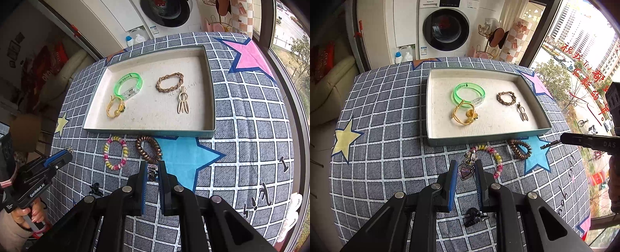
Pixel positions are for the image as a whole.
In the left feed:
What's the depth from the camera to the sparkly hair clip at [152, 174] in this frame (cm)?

12.2 cm.

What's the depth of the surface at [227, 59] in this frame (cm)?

23.1 cm.

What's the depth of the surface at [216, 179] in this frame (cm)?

16.5 cm.

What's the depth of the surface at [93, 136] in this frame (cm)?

29.4 cm.

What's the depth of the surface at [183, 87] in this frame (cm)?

23.1 cm.

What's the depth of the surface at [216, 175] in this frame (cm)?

16.8 cm.

